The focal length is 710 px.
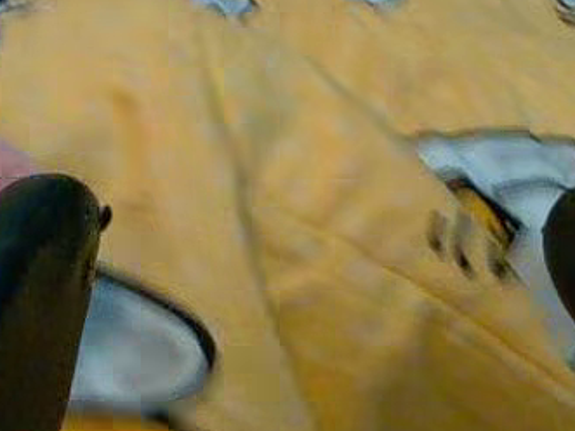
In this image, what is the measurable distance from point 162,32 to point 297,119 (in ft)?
0.29

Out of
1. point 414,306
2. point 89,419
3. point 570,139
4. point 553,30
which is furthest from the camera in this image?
point 553,30

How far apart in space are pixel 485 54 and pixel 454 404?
0.937 feet

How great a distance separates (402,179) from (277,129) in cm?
6.7

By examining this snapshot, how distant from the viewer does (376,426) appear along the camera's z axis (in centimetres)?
34.8

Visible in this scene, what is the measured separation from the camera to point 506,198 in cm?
42.6

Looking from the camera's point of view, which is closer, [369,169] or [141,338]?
[141,338]

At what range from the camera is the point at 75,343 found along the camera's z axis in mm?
95

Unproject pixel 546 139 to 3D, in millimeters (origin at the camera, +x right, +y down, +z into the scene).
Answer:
(174, -51, 473)

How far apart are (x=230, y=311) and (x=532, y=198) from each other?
0.741 ft

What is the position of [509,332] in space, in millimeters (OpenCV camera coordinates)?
(107, 56, 349)

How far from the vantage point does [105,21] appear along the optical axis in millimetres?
378

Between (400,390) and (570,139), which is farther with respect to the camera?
(570,139)

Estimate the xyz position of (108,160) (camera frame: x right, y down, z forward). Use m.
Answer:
(-0.081, -0.025, 0.320)

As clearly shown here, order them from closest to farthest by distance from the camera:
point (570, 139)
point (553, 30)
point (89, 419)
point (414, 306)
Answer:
1. point (89, 419)
2. point (414, 306)
3. point (570, 139)
4. point (553, 30)

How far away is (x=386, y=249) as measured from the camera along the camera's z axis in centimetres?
34.0

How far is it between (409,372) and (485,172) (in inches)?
5.79

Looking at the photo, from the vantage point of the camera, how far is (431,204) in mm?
352

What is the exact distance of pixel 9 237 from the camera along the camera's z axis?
0.257 ft

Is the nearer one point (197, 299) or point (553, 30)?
point (197, 299)

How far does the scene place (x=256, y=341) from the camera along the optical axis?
30.3cm

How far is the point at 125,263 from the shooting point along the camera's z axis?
0.30 metres

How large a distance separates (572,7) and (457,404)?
1.452 feet
